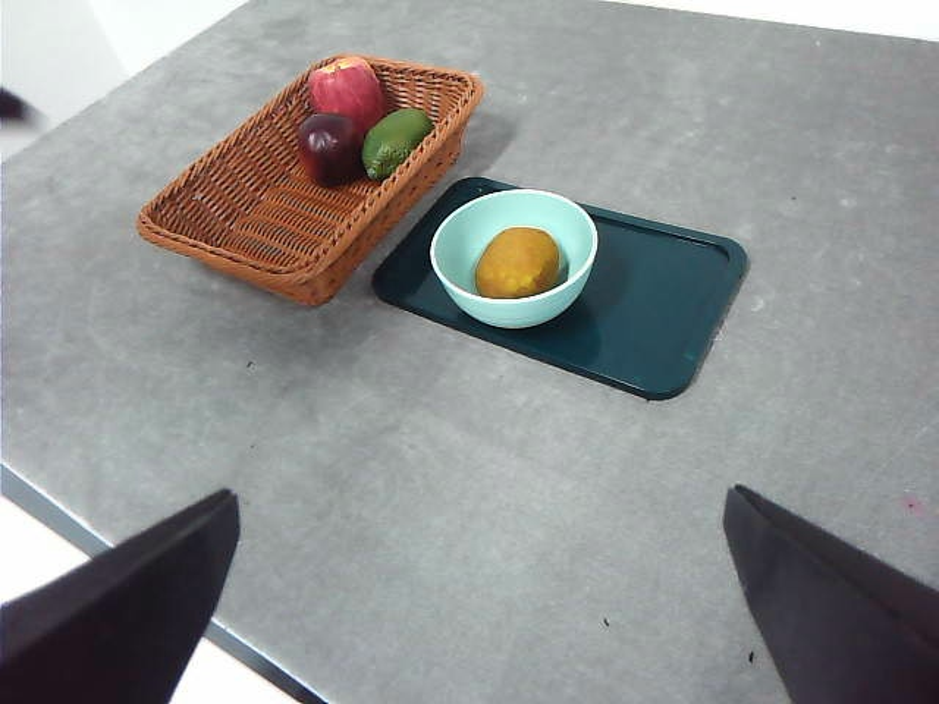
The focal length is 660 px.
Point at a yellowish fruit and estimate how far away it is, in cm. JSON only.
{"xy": [518, 261], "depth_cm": 47.8}
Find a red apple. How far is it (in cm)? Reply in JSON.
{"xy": [348, 93], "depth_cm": 61.7}
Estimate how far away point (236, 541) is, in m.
0.125
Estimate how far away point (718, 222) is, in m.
0.544
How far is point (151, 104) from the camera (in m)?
0.787
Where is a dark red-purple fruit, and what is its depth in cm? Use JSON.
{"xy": [329, 144], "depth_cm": 58.2}
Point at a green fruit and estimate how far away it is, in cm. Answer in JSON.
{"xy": [393, 141], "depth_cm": 57.8}
